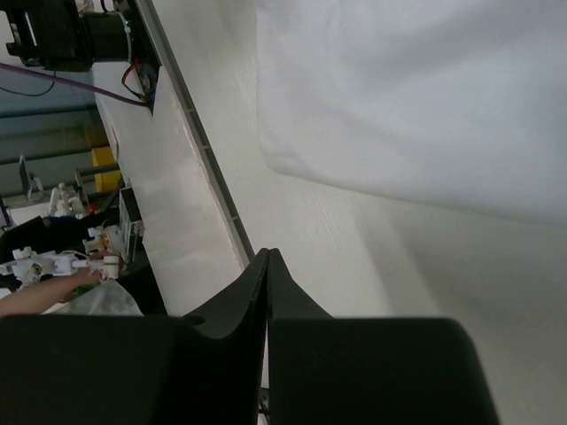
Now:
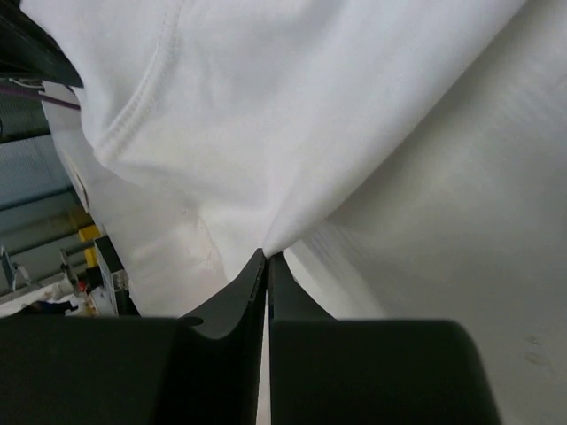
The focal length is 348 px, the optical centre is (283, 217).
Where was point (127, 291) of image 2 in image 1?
[140, 237]
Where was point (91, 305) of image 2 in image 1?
[106, 238]
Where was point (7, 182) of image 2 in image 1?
[29, 89]
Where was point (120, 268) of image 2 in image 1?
[139, 219]
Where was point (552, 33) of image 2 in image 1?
[386, 257]
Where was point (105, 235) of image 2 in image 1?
[130, 188]
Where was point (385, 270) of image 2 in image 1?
hidden
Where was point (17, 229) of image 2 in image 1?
[33, 137]
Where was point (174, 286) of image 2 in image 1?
[185, 255]
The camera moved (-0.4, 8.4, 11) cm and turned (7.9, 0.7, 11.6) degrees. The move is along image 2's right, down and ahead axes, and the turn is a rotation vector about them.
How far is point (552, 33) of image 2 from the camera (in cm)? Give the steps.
Same point in image 1: (386, 257)
Lens distortion: small
With the camera's turn undone = (386, 257) rotated by (-7.9, -0.7, -11.6) degrees = (395, 284)
Disparity in y = 284 − 33 = 251 px
Pixels from centre = 284 − 217 = 67 px
Depth = (focal length × move down − pixels from centre × move ahead) ÷ disparity = (348 × 8.4 − 67 × 11) ÷ 251 = (2923.2 − 737) ÷ 251 = 2186.2 ÷ 251 = 8.7 cm
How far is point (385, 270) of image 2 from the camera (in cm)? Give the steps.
Same point in image 1: hidden, so can't triangulate
Estimated depth ≈ 16.0 cm
